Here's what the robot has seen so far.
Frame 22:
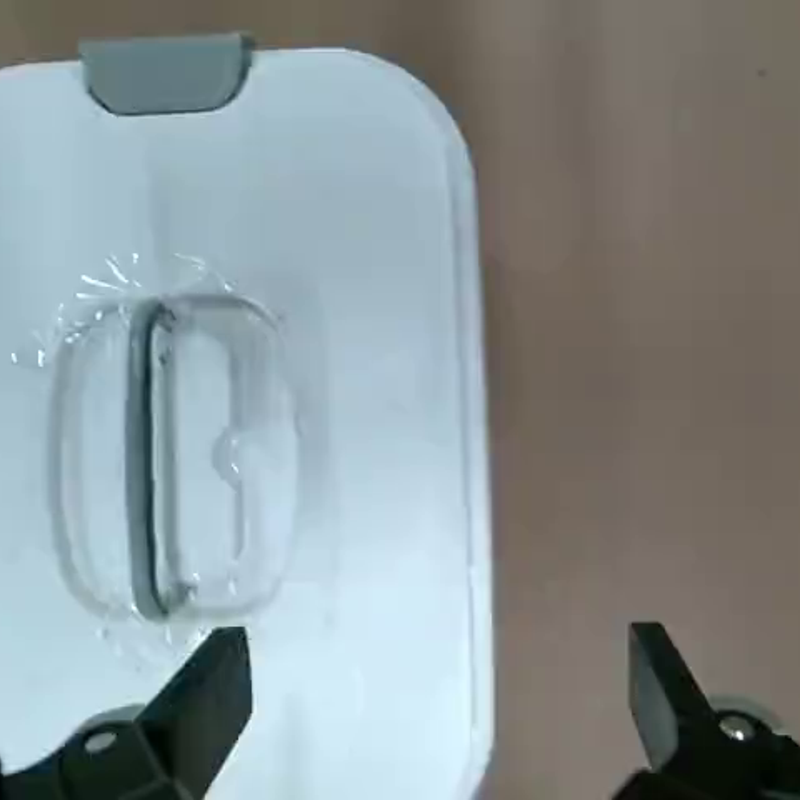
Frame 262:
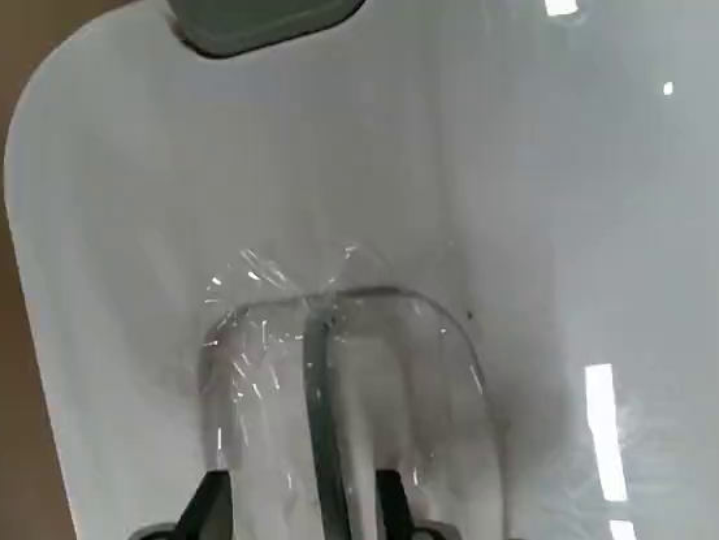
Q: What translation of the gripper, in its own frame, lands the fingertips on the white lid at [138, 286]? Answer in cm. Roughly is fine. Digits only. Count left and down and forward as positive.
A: [+7, -6, +5]
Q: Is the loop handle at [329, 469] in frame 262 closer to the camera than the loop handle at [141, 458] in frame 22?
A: yes
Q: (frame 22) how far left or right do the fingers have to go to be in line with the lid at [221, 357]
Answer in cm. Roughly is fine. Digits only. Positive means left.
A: +10
